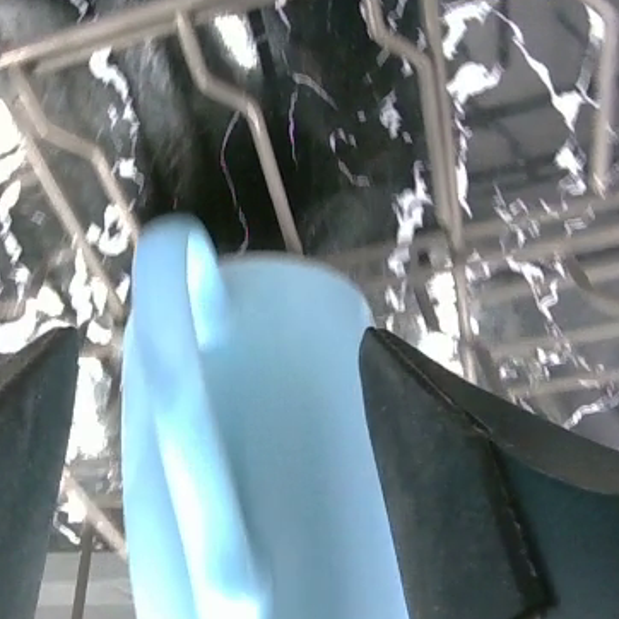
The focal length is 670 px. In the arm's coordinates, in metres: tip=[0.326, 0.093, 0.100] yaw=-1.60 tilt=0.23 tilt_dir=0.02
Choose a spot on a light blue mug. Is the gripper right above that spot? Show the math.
Light blue mug: pixel (253, 488)
Where the gripper would land: (217, 342)
Offset right in the image ≈ 0.009 m
Offset up in the image ≈ -0.025 m
Image right, in the arm's axes = (cos(yaw), sin(yaw)) = (cos(-1.60), sin(-1.60)) = (-0.029, -1.000)
Image up, in the arm's axes = (-sin(yaw), cos(yaw)) = (1.000, -0.029)
Move = offset right × image right + offset up × image up = 0.009 × (-0.029, -1.000) + (-0.025) × (1.000, -0.029) = (-0.025, -0.008) m
Target = tip + move = (0.326, 0.093) + (-0.025, -0.008) = (0.301, 0.085) m
Length of the move = √((-0.025)² + (-0.008)²) = 0.026 m
Lined up (within 0.02 m)? 0.026 ≥ 0.02, so no
